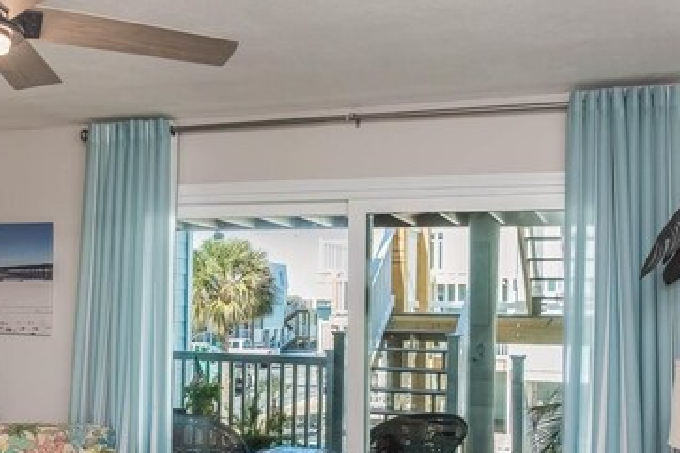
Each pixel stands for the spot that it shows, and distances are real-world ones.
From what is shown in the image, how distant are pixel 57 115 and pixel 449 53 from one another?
221cm

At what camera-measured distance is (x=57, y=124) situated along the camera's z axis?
187 inches

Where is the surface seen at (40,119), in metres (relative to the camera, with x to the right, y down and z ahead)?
(-1.60, -0.57, 4.61)

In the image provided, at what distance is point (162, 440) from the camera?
4331mm

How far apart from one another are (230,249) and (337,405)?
999 mm

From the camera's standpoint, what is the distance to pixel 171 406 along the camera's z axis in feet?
14.5

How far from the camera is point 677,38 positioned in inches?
126

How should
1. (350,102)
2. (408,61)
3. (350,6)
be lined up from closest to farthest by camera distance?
(350,6), (408,61), (350,102)

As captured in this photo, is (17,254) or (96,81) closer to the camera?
(96,81)

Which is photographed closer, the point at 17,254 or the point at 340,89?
the point at 340,89

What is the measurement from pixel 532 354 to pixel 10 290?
9.51ft

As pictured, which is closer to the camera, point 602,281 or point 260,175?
point 602,281

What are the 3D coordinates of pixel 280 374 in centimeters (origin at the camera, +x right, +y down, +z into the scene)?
(-30, 76, 436)

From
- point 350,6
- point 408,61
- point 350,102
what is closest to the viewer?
point 350,6

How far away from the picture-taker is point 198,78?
12.3 ft

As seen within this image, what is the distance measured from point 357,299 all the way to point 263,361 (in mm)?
621

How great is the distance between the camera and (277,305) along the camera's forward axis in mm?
4414

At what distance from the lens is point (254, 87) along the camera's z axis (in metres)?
3.88

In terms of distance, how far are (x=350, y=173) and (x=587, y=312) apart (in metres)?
1.28

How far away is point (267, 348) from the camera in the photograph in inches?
173

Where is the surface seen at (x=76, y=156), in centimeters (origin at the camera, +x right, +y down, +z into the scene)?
(-146, -38, 475)

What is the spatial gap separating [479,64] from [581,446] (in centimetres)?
165

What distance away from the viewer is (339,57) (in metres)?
3.43
